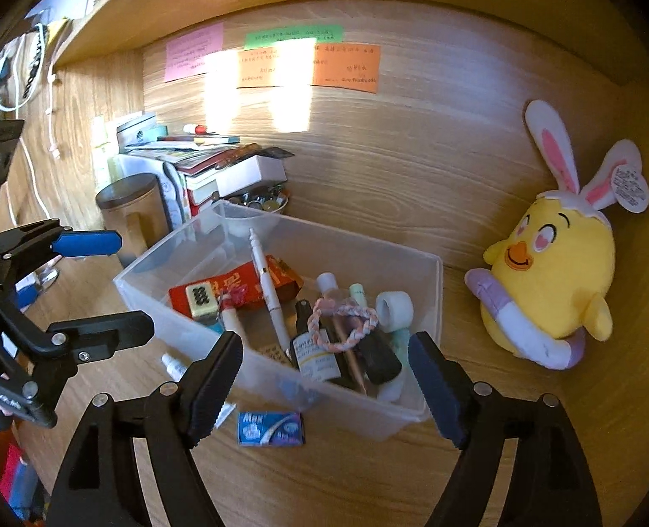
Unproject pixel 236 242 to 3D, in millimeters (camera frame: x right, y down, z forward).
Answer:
(-113, -27, 321)

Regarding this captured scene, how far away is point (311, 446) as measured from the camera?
0.522 ft

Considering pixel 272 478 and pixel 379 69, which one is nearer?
pixel 272 478

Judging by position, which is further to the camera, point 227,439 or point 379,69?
point 379,69

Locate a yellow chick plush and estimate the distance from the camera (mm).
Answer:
(549, 276), 160 mm

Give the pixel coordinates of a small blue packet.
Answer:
[271, 428]

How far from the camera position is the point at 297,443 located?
0.514 ft

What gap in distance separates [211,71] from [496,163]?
1.399 ft

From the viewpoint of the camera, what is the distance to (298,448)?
0.158 metres

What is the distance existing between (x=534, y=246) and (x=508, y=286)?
4.5 centimetres

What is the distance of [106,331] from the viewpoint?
8.1cm

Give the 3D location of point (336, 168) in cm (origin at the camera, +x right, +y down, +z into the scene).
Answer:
(1.6, -12.8, 33.4)

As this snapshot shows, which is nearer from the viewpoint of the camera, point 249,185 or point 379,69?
point 379,69

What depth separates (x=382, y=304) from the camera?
24.5cm

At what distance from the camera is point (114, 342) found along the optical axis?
3.25 inches

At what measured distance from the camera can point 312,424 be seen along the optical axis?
0.174m

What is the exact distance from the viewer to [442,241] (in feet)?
1.091

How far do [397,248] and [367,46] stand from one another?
0.242 meters

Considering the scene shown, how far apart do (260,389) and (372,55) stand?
362 mm
